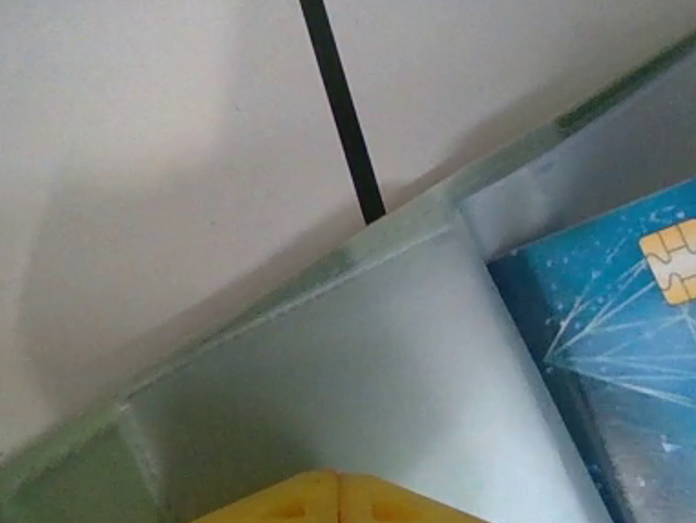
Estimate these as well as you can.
Which is nearer in depth, the spot at (64, 487) or the spot at (625, 439)?
The spot at (64, 487).

Using depth, how far is the spot at (651, 328) from the spot at (671, 81) in centimetres?
Roughly 5.9 centimeters.

Tell me the distance between the camera and the spot at (304, 346). Answer in centimetres.
Roughly 9.9 centimeters.

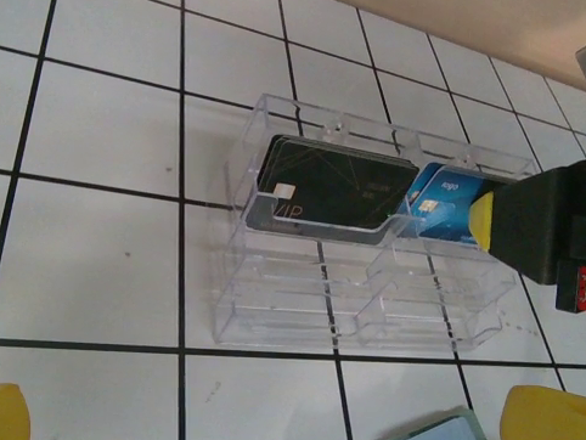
Which is nearer in depth, the spot at (452, 39) or the spot at (506, 189)?
The spot at (506, 189).

Using depth, how far is the spot at (407, 438) from the spot at (395, 310) in centimetres?
Roughly 8.6 centimeters.

Tell me the distance between the camera and the spot at (445, 412). Answer in centimetres.
Roughly 31.7 centimeters.

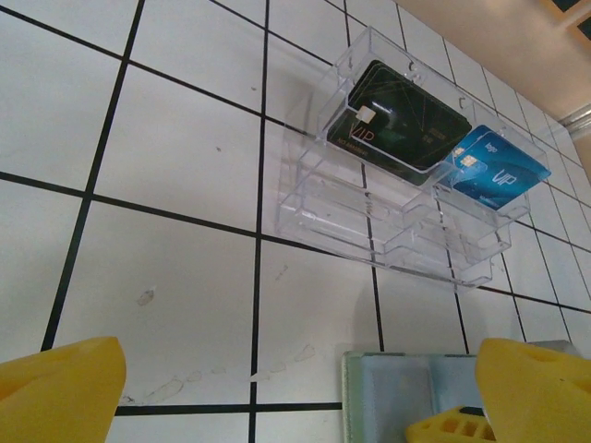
Using depth, how far is the spot at (529, 257) from the spot at (356, 29) in centimetres?
Roughly 33.7 centimeters.

Tell me the distance between the camera and the spot at (332, 308). Answer in centimetres.
Roughly 24.6 centimeters.

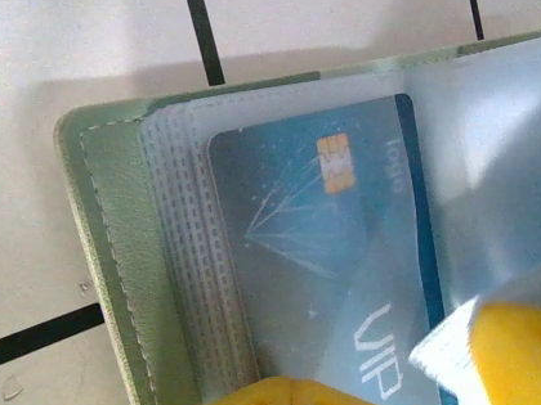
Using depth, how far is the spot at (240, 203) from the spot at (201, 313) in centimetres?
Roughly 2.0 centimeters.

Tell me the distance between the camera and the spot at (89, 351). Answer in centimetres.
Roughly 8.6 centimeters.

